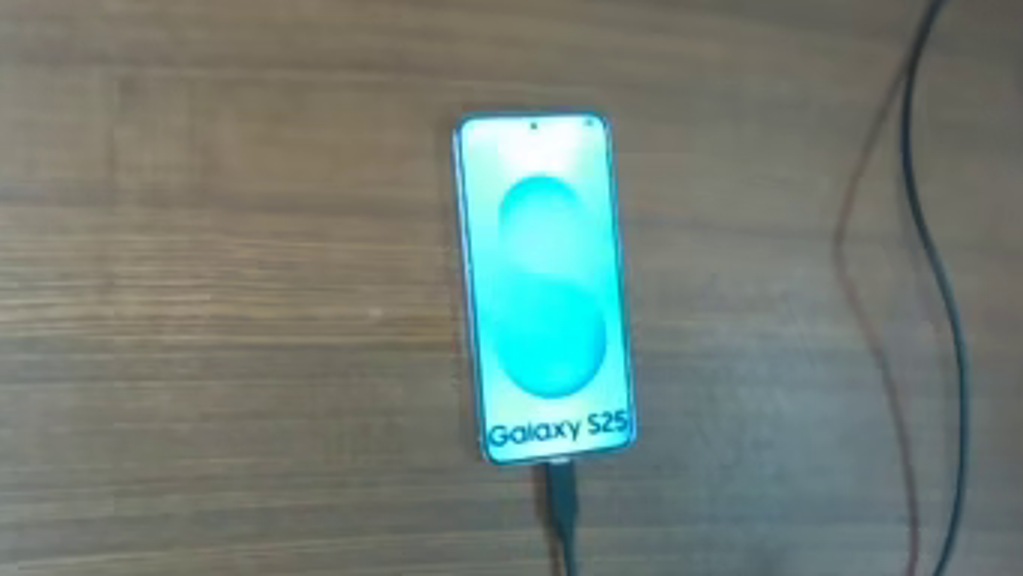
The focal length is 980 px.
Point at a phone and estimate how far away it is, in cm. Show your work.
Pixel: (532, 157)
Endpoints: (529, 114), (559, 457)
Apparent size = sqrt((559 - 529)**2 + (457 - 114)**2) = 344 px
Physical size ~ 14.7 cm
Distance = focal length * physical size / apparent size = 980 * 14.7 / 344 = 41.9 cm
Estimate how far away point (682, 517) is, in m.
0.442
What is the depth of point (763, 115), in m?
0.459
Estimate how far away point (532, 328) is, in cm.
41.5
